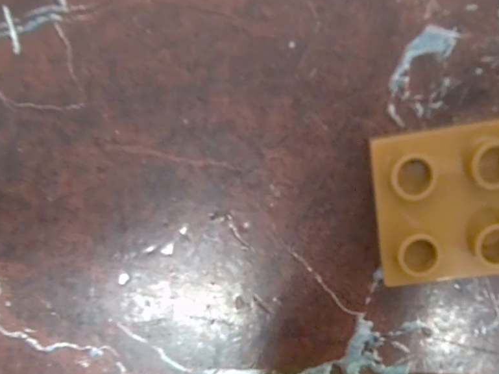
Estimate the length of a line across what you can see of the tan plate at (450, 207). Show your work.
Real size: about 3.1 cm
Edge pixels: (450, 127), (466, 278)
Size in the image = sqrt((466 - 450)^2 + (278 - 127)^2) = 152 px
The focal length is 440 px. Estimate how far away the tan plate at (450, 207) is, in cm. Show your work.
Depth = focal length * real size / size in the image = 440 * 3.1 / 152 = 9.0 cm
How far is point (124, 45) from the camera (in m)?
0.101
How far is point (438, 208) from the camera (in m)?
0.095
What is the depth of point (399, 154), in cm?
9.2
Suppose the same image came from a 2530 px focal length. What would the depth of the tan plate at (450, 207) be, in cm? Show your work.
Depth = focal length * real size / size in the image = 2530 * 3.1 / 152 = 51.6 cm
